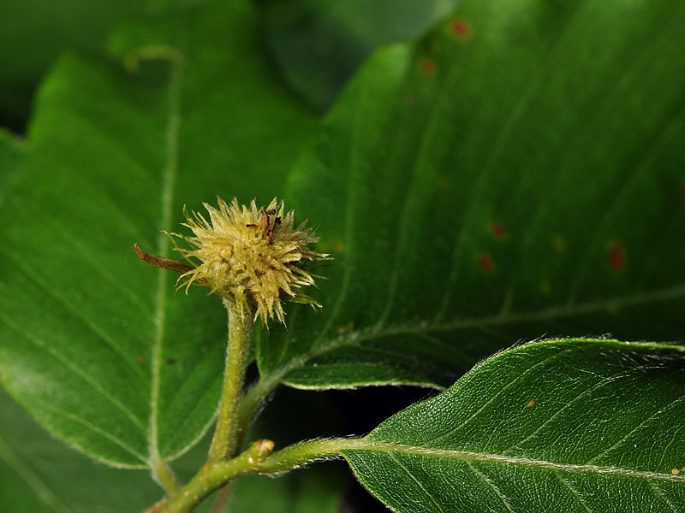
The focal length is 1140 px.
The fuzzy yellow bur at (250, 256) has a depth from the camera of 10 cm.
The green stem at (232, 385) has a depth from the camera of 11 cm.
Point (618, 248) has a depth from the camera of 15 cm.
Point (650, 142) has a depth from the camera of 16 cm.
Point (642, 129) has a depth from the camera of 15 cm.
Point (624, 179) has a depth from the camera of 15 cm.
